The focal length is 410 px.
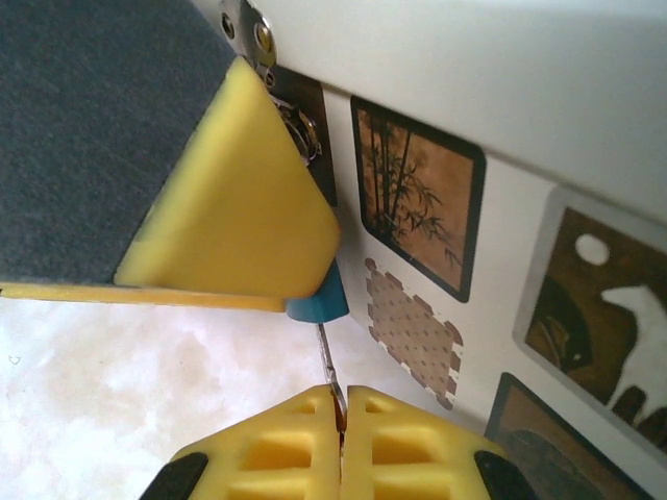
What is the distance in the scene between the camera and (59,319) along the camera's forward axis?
0.198 meters

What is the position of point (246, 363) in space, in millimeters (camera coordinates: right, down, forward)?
(-35, 43, 163)

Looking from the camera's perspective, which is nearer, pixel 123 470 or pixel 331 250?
pixel 331 250

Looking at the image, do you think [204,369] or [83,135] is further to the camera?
[204,369]

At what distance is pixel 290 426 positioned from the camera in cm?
7.2

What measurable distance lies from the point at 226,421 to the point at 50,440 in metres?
0.074

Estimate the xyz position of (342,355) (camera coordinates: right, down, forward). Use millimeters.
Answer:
(3, 39, 156)

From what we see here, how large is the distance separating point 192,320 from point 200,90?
0.144 metres

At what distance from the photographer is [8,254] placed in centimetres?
4.5

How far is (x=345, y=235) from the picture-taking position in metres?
0.090

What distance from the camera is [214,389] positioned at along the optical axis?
159 millimetres

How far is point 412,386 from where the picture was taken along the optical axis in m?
0.143

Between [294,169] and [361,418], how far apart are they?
0.046 meters

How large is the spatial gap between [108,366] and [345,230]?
5.61 inches

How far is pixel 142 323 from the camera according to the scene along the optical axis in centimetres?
18.6

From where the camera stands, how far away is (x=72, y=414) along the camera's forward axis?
165 mm

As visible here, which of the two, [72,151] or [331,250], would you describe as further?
[331,250]

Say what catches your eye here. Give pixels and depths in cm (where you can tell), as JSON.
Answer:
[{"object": "thin metal key", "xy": [327, 354]}, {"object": "metal hasp", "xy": [250, 29]}, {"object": "tiny blue padlock", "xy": [321, 300], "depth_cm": 8.0}]
